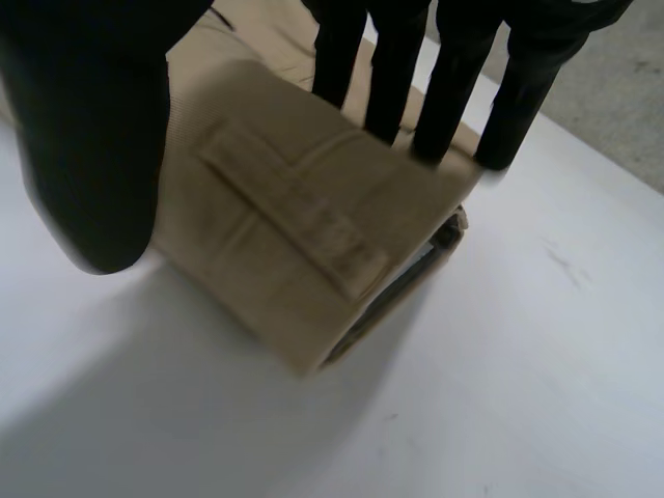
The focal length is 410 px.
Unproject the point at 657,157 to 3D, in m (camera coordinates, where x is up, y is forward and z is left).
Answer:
(0.118, 0.540, -0.439)

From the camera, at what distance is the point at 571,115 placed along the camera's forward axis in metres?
0.57

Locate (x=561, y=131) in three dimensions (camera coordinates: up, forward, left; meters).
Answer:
(0.158, 0.559, -0.322)

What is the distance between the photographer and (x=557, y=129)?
1.835ft

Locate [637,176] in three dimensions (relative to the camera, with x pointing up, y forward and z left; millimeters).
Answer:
(95, 560, -428)

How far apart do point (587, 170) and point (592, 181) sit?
0.105 feet

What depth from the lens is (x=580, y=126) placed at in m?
0.57

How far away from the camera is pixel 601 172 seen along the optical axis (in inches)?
19.14

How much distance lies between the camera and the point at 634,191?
498 millimetres

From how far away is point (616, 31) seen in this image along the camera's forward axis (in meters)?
0.51

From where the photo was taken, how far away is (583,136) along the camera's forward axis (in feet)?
1.87

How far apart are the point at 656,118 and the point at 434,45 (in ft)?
1.00

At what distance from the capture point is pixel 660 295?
29.4cm

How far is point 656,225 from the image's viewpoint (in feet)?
1.39
